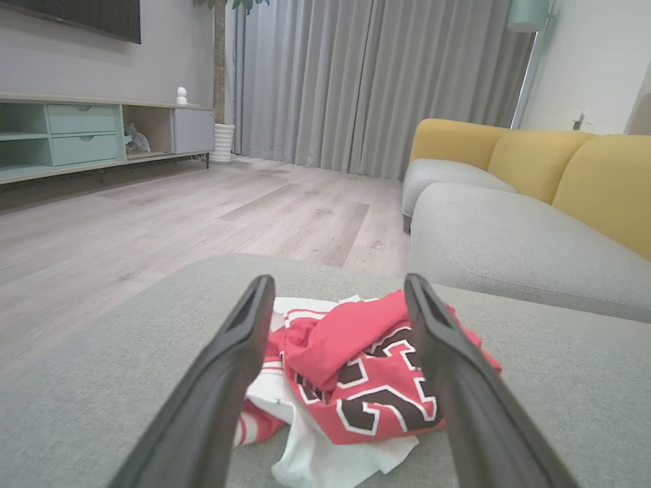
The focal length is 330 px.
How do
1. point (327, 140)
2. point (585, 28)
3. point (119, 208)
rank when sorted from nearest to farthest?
point (119, 208) → point (585, 28) → point (327, 140)

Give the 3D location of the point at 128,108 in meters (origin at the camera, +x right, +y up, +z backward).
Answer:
(-1.372, 0.943, -2.358)

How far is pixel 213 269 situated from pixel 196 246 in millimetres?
1010

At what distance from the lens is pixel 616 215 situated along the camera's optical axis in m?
1.021

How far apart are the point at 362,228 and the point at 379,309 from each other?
1.610 meters

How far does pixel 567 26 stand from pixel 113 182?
10.974ft

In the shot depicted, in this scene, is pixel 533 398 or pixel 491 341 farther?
pixel 491 341

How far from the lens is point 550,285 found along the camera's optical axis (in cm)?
58.9

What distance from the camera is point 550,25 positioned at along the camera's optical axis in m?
2.656

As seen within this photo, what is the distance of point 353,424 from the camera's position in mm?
174

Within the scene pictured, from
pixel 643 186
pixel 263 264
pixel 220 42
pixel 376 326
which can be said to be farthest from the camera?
pixel 220 42

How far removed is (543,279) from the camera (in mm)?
599

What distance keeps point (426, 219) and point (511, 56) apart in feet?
9.556

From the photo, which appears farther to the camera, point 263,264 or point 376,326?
point 263,264

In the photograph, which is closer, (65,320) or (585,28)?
(65,320)

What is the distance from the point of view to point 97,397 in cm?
23.4

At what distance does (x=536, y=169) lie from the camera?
1662 mm

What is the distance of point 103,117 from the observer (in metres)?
1.809

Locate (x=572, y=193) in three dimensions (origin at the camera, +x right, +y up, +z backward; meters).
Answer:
(1.021, 0.210, -1.321)

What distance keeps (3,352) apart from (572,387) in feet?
3.386

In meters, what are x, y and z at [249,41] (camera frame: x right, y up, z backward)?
(-0.773, 2.076, -3.471)

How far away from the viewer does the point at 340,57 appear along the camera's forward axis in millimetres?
3352

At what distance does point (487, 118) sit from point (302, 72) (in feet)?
6.281
